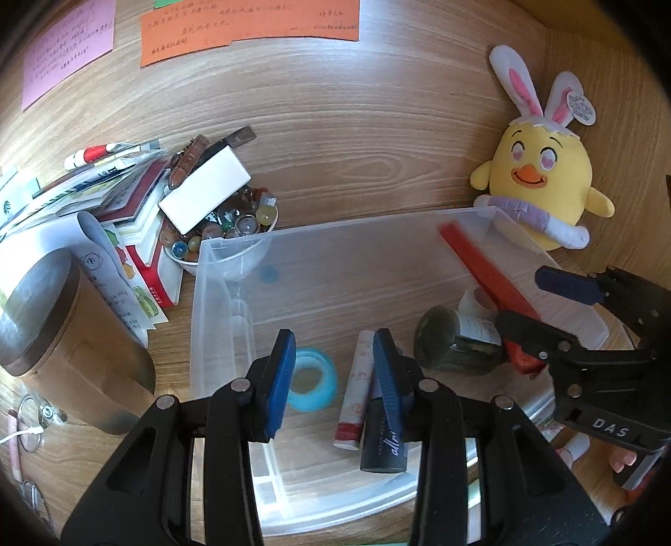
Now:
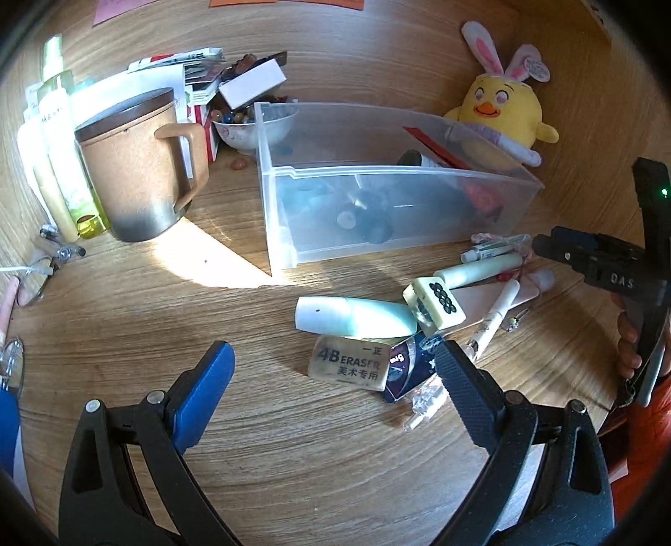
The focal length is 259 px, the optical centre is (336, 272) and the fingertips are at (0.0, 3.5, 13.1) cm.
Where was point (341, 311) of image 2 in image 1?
out of view
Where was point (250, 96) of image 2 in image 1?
[205, 212]
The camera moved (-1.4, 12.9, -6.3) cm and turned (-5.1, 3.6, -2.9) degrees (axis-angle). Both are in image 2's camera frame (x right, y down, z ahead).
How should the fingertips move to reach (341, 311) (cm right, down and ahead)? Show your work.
In image 1: out of view, so can't triangulate
Depth ≈ 14.4 cm
Right of the camera = (x − centre x) × depth ÷ focal length = (341 − 336) × 14.4 ÷ 259 = 0.3 cm
Down from the camera = (y − centre y) × depth ÷ focal length = (311 − 272) × 14.4 ÷ 259 = 2.2 cm
Offset = (right, down, depth) − fingertips = (0.3, 2.2, 14.4) − (0.0, 3.5, 13.1) = (0.3, -1.3, 1.3) cm
Is that point where the fingertips would close? no
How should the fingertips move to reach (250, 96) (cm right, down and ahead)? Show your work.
In image 1: (205, 212)
Lens distortion: too large to triangulate
Depth ≈ 22.9 cm
Right of the camera ≈ -9.5 cm
Down from the camera ≈ -19.6 cm
Offset = (right, down, depth) − fingertips = (-9.5, -19.6, 22.9) − (0.0, 3.5, 13.1) = (-9.5, -23.1, 9.8) cm
Is that point where the fingertips would close? no
